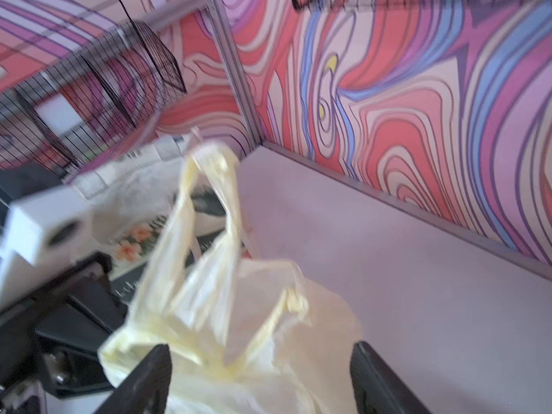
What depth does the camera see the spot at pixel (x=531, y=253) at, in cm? 43.6
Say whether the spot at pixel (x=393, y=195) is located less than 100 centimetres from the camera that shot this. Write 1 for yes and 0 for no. 1
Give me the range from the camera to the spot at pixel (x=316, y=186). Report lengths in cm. 63.3
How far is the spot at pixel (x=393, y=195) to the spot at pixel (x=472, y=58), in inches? 10.9
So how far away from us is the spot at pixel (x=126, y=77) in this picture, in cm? 54.6
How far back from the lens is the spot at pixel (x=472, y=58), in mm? 348
